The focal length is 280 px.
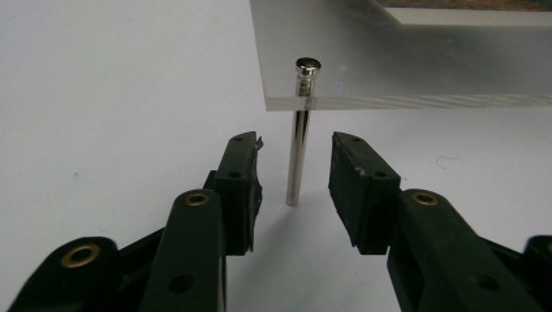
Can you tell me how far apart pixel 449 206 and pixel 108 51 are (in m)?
0.22

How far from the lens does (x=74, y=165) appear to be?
0.14 metres

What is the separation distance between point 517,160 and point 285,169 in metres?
0.14

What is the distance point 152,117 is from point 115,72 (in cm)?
5.0

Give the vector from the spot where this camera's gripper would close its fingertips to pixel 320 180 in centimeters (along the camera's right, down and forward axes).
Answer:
(1.3, 1.0, 3.3)

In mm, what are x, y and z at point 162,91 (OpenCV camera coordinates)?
(-70, -40, 173)

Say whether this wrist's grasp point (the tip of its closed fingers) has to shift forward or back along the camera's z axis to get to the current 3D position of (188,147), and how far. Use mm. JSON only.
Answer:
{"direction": "forward", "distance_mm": 39}

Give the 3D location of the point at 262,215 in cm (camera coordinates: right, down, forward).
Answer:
(-0.6, 2.7, 13.1)

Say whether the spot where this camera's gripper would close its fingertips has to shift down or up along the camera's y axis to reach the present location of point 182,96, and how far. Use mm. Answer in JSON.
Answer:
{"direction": "up", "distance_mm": 38}

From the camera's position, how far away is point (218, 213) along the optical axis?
6.6 centimetres

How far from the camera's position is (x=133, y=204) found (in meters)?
0.13

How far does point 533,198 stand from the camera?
0.15 metres

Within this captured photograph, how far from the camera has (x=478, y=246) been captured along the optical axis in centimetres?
5.7

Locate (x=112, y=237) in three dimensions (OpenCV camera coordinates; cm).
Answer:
(-7.0, 3.5, 12.0)

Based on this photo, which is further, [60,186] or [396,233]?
[60,186]

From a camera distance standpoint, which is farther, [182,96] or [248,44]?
[248,44]

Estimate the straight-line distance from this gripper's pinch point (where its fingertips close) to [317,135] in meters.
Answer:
0.05

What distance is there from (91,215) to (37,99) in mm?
90

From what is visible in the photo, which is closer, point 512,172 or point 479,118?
point 512,172

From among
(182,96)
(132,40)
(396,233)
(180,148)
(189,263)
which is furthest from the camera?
(132,40)

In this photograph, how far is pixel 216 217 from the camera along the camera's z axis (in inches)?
2.55

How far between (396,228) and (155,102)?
0.15m

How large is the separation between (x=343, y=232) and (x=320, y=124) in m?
0.07

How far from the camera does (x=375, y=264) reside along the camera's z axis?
0.399 ft

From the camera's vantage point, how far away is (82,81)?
0.17 meters

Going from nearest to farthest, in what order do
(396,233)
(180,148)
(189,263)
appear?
(189,263) < (396,233) < (180,148)

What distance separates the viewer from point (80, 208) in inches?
4.97
